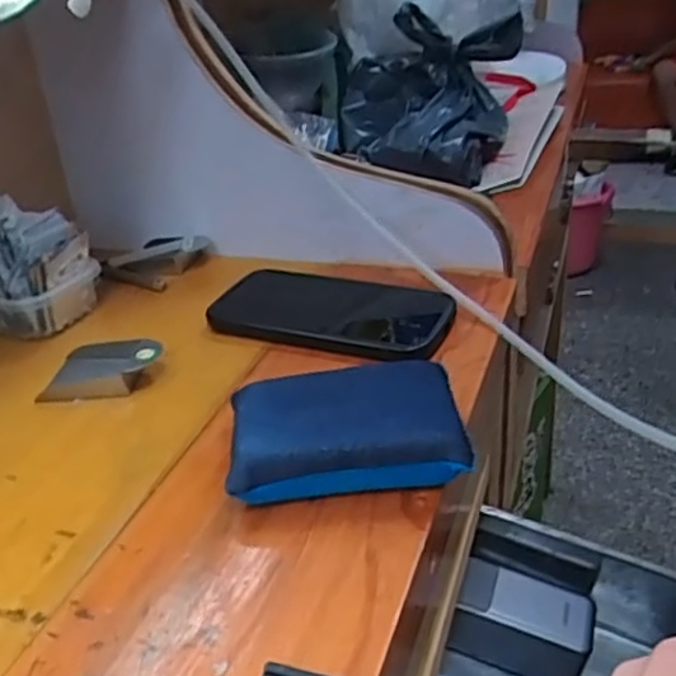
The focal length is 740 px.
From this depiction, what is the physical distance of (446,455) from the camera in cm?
34.1

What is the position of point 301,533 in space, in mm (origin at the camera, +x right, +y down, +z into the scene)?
(-16, 88, 335)

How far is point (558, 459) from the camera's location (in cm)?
162.5

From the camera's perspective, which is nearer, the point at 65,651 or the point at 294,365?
the point at 65,651

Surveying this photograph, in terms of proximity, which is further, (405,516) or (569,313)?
(569,313)

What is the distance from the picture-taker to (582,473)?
1.588 meters

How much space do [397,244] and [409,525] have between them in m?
0.257

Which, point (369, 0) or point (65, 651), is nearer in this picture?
point (65, 651)

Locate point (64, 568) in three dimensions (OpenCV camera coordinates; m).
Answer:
(-0.122, 0.103, 0.331)

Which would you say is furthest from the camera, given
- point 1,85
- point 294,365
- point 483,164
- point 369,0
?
point 369,0

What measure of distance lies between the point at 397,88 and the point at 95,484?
1.808 ft

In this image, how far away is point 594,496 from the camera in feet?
5.048

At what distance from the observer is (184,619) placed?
0.301 metres

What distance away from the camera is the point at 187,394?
44.5cm

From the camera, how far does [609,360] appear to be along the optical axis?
78.53 inches

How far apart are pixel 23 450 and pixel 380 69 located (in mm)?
549

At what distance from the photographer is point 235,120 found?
1.789 ft

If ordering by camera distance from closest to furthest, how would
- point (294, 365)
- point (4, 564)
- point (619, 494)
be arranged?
point (4, 564), point (294, 365), point (619, 494)

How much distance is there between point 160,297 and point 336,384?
0.231 meters

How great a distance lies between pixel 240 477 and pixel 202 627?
0.225 feet

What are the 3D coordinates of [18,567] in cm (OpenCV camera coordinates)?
(-14.4, 10.4, 33.4)

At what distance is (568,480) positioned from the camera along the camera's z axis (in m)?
1.575

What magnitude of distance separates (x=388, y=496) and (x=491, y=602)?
0.779 feet
